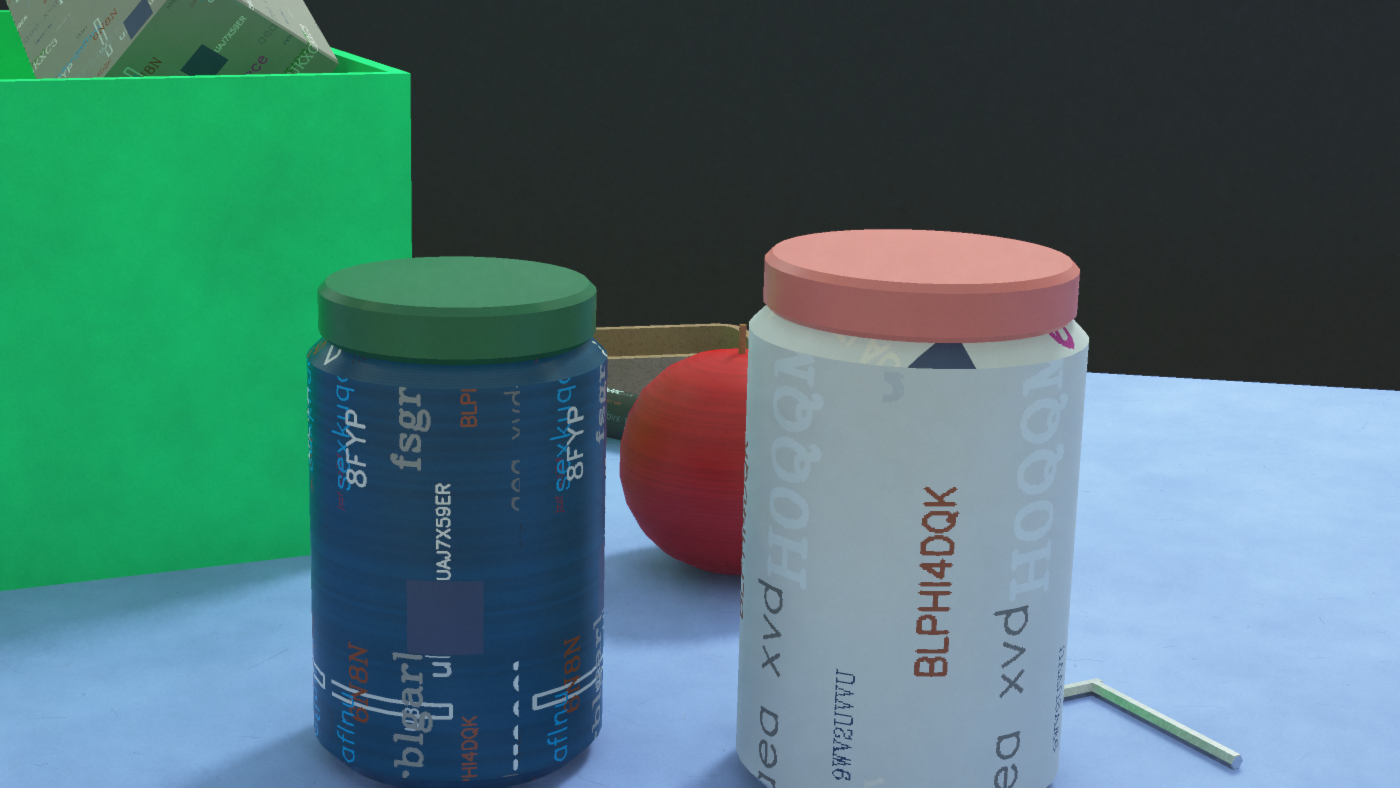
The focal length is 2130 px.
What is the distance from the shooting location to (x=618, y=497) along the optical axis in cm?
83.9

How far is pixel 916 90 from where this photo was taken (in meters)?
1.21

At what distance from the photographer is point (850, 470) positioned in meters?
0.53

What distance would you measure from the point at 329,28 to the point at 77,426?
585 millimetres

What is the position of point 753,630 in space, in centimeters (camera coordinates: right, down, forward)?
(1.4, 6.3, 56.7)

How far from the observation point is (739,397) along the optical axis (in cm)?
71.8

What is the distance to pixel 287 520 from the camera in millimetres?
754

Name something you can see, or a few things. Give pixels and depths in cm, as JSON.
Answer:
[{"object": "hex key", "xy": [1153, 720], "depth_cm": 62.6}]

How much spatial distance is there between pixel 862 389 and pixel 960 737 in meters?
0.10

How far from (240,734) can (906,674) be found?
0.20 m

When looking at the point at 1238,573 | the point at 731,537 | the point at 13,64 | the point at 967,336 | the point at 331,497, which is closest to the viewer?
the point at 967,336

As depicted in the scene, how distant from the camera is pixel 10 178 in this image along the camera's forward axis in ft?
2.25

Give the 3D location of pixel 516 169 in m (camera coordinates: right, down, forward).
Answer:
(-0.108, -0.132, 1.257)

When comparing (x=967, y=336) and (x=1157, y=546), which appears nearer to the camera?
(x=967, y=336)

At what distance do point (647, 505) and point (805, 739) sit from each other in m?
0.19

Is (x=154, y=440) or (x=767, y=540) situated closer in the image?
(x=767, y=540)

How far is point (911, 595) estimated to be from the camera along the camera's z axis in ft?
1.75

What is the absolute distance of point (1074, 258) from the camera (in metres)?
1.22
